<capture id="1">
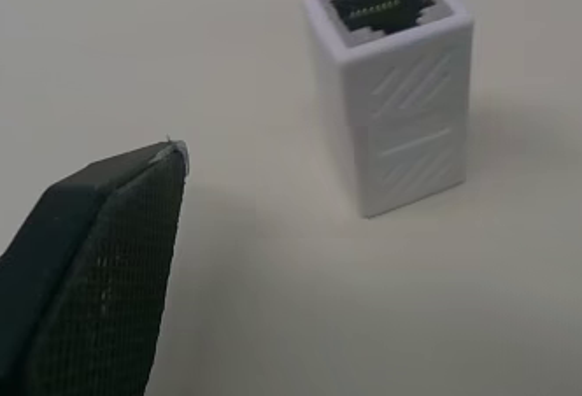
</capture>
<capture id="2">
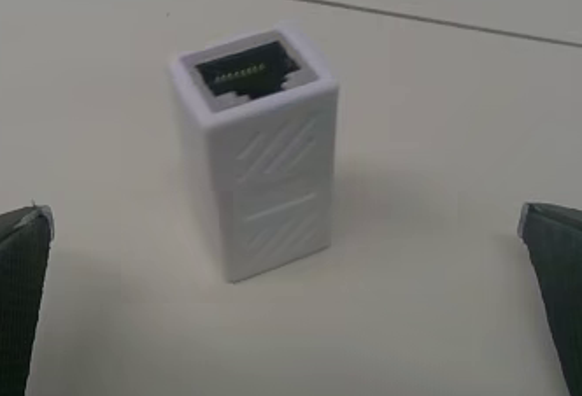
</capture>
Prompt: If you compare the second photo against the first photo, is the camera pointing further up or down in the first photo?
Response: down

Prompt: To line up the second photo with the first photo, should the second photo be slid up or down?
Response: up

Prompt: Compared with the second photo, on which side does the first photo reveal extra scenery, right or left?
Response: left

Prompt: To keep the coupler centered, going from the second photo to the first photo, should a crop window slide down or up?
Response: up

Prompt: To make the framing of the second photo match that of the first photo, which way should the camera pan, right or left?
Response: left

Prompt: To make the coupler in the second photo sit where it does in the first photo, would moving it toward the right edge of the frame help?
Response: yes

